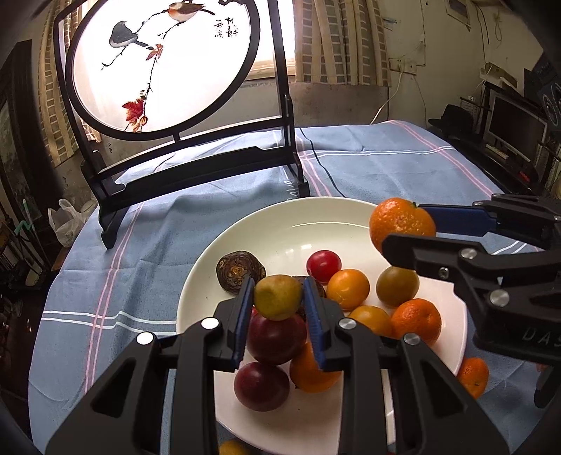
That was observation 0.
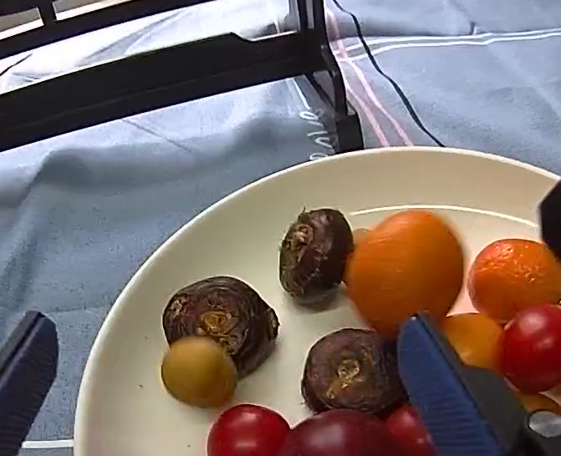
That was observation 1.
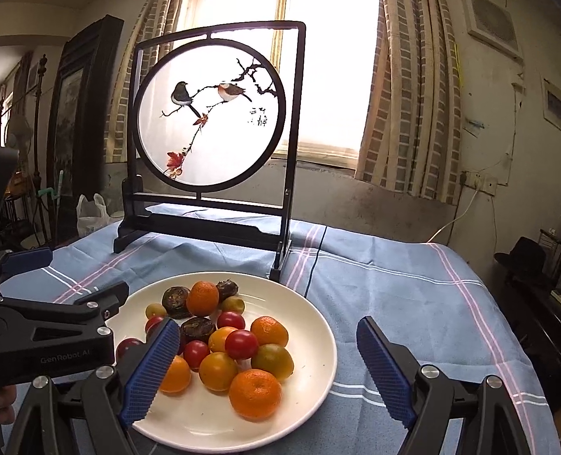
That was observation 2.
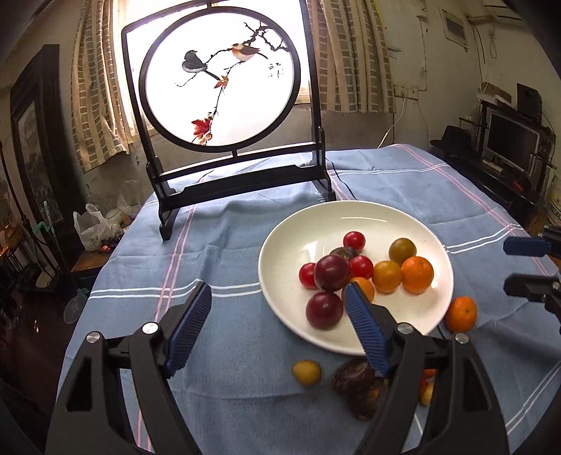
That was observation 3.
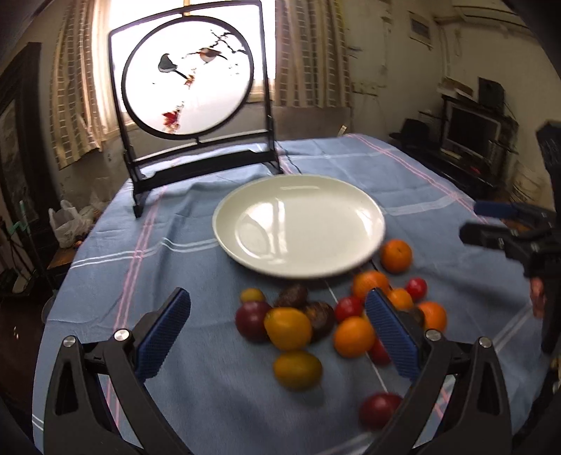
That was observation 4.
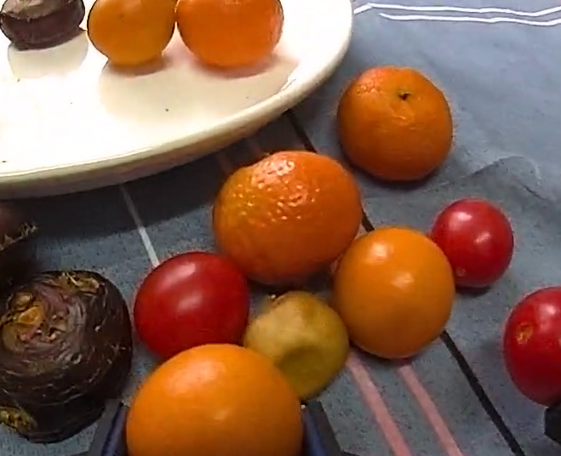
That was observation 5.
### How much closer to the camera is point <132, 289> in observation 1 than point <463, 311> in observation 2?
128 millimetres

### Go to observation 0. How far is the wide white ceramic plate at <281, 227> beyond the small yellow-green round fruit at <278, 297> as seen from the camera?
135 millimetres

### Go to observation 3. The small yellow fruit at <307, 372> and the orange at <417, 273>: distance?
160 millimetres

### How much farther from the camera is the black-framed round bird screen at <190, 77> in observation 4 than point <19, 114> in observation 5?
156 millimetres

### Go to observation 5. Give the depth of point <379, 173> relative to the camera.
188 millimetres

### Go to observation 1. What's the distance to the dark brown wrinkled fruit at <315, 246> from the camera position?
214 millimetres

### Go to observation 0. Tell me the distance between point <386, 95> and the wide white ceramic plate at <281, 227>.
1062 millimetres

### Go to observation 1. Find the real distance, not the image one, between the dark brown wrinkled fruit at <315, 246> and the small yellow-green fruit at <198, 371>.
70 millimetres

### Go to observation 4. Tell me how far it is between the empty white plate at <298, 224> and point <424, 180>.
378 millimetres

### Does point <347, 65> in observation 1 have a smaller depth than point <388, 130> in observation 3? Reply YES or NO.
YES

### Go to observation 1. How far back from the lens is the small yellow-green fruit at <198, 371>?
185 millimetres

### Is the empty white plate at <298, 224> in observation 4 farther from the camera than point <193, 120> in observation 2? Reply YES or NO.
NO

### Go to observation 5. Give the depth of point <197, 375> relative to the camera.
101 millimetres

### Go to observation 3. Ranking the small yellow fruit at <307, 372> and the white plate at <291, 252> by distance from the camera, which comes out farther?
The white plate

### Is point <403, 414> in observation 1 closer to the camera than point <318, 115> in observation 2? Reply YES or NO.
YES

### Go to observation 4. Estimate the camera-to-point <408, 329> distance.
68 millimetres

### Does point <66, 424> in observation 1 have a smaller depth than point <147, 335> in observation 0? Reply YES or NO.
NO

